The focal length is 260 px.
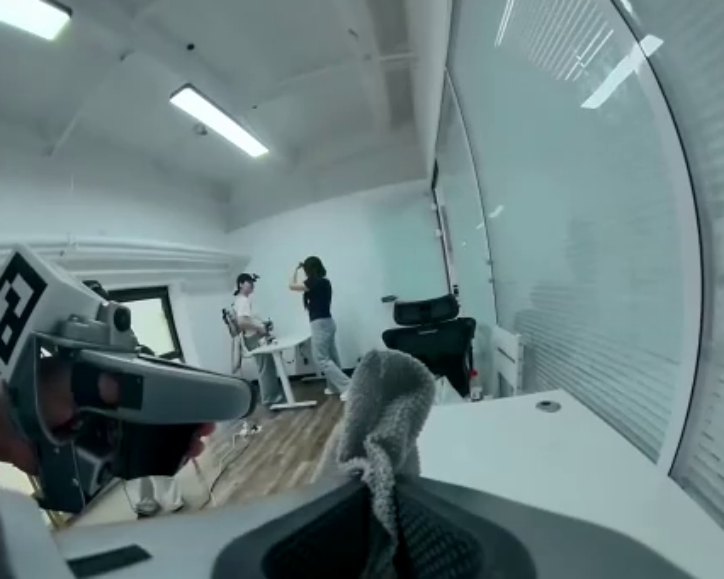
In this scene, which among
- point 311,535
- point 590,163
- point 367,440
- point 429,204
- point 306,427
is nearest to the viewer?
point 311,535

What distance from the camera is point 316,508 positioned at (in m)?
0.059

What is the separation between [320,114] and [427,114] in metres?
1.371

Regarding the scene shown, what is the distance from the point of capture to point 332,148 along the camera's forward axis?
3452mm

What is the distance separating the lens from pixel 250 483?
54.34 inches

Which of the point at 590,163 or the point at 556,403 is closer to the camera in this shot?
the point at 590,163

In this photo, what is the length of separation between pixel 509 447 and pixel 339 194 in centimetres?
346.8

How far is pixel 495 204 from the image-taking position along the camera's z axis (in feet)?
3.589

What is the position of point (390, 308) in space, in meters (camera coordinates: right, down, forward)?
(0.357, 0.236, 3.284)

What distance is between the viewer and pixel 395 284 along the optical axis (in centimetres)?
327.5

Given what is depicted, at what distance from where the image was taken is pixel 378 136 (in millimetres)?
3326

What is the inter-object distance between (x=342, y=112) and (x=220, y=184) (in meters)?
2.087

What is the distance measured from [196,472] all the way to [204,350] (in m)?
1.814

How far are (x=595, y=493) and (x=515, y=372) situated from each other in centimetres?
77.3

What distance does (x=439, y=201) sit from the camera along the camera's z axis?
3045 millimetres

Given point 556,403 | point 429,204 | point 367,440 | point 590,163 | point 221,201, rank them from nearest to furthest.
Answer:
point 367,440 < point 590,163 < point 556,403 < point 429,204 < point 221,201

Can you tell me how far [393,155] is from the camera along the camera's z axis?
3.284 metres

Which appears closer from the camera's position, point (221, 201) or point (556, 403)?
point (556, 403)

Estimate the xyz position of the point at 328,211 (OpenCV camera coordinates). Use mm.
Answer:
(-440, -1041, 3454)

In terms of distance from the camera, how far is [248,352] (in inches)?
102.23

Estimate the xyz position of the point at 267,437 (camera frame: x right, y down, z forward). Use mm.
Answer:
(-892, 1305, 2027)

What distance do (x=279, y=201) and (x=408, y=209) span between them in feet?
5.855

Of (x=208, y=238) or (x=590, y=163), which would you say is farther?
(x=208, y=238)
